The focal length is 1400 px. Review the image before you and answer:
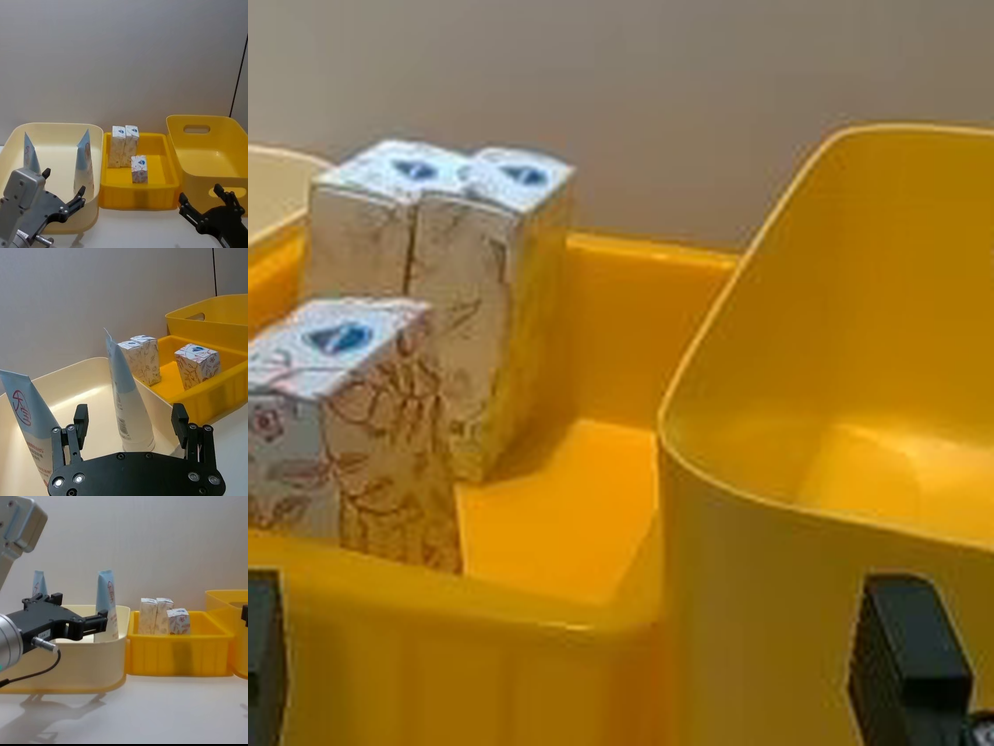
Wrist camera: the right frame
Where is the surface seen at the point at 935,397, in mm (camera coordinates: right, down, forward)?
(114, 9, 521)

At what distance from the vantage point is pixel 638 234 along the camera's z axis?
539 mm

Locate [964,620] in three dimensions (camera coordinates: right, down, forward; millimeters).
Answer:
(54, 39, 227)

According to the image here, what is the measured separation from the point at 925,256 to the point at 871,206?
0.027 metres

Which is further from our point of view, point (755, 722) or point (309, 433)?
point (309, 433)

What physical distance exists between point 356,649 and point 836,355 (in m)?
0.261

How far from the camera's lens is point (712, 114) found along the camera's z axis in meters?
0.514

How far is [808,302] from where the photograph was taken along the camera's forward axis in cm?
46.1

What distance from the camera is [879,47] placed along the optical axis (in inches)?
19.29

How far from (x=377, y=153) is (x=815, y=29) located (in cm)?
16.0

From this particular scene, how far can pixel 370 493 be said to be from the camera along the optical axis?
315 millimetres

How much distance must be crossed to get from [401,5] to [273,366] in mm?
269

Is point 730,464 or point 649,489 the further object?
point 649,489

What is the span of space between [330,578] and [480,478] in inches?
7.05

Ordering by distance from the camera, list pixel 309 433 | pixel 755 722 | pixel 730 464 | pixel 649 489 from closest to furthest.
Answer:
pixel 755 722, pixel 309 433, pixel 730 464, pixel 649 489

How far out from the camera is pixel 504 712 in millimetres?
298

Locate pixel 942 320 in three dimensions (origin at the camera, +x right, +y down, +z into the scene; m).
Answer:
(0.114, -0.019, 0.512)

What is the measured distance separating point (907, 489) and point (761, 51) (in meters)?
0.164

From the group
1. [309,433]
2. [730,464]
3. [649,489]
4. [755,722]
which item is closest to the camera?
[755,722]

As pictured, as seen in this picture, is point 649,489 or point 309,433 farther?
point 649,489

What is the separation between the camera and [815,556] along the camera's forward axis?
232 millimetres

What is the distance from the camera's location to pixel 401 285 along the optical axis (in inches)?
17.49

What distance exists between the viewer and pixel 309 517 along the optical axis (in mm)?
301
